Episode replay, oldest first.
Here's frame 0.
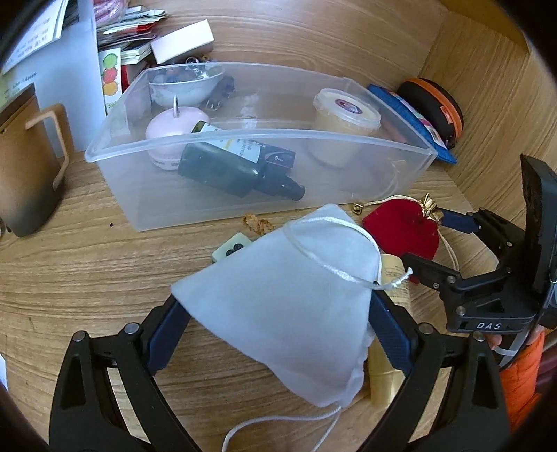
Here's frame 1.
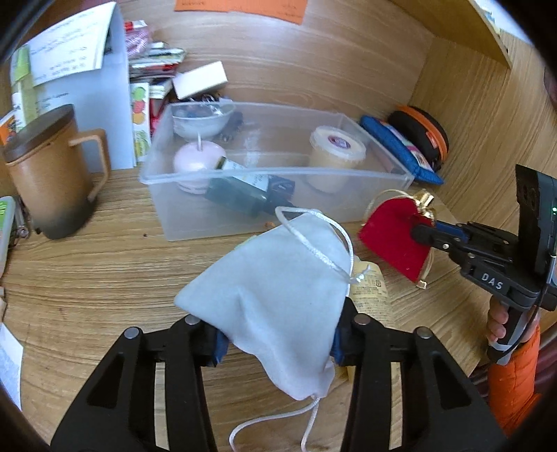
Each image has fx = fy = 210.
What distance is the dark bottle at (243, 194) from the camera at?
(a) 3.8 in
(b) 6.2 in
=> (b) 6.2 in
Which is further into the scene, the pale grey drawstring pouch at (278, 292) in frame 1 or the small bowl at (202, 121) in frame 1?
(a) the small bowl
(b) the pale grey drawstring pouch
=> (a) the small bowl
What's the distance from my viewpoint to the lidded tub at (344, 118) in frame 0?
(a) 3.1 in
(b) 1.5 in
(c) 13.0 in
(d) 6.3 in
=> (d) 6.3 in
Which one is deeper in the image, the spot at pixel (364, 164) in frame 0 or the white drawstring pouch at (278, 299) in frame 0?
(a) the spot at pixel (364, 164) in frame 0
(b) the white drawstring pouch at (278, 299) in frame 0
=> (a) the spot at pixel (364, 164) in frame 0
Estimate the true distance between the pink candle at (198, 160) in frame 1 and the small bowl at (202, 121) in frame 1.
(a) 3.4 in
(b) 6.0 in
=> (a) 3.4 in
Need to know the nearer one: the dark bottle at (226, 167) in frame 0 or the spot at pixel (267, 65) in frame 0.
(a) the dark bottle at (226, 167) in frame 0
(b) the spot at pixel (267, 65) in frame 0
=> (a) the dark bottle at (226, 167) in frame 0
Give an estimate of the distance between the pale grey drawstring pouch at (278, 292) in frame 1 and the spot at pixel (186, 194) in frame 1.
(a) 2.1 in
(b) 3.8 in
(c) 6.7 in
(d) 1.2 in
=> (b) 3.8 in
